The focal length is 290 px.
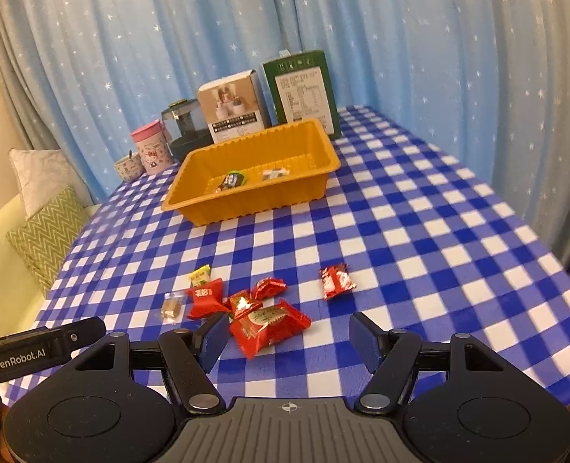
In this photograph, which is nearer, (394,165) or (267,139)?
(394,165)

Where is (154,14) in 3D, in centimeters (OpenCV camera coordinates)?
(-45.2, -75.9, 72.0)

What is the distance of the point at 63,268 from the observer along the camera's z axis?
19.21 inches

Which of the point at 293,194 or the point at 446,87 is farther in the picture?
the point at 446,87

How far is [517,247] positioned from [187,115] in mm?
761

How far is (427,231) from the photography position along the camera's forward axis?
0.330m

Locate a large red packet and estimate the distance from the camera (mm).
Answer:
[270,322], 252 mm

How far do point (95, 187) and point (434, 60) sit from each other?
5.262 feet

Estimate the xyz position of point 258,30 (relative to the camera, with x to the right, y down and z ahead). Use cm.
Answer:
(-7.7, -57.9, 68.9)

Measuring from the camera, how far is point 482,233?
0.298 m

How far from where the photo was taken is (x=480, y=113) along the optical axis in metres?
0.773

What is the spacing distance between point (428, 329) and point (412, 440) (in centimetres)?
22.2

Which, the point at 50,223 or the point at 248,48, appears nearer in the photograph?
the point at 248,48

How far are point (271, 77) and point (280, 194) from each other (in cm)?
27.7

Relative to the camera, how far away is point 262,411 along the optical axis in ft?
0.172

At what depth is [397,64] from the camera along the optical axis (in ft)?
2.435

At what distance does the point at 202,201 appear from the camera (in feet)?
1.336

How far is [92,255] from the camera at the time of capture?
1.626 feet
